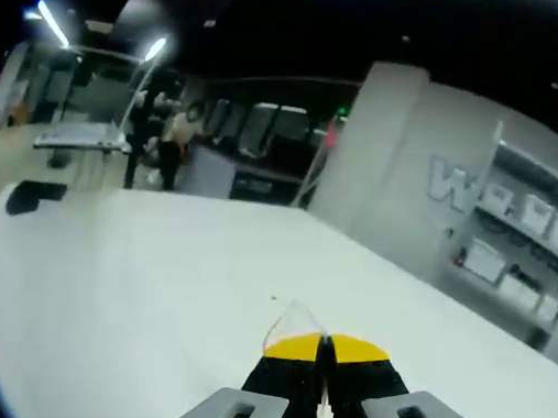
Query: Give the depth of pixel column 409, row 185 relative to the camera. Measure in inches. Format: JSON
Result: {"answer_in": 90.3}
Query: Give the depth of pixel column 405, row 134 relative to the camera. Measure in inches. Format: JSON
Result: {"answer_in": 91.2}
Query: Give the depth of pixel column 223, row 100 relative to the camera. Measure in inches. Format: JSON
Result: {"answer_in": 188.1}
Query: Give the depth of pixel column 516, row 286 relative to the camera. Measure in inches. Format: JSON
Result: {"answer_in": 45.1}
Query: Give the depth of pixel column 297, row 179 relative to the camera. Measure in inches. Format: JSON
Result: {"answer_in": 107.2}
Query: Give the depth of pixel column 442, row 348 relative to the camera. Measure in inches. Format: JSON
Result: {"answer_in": 13.2}
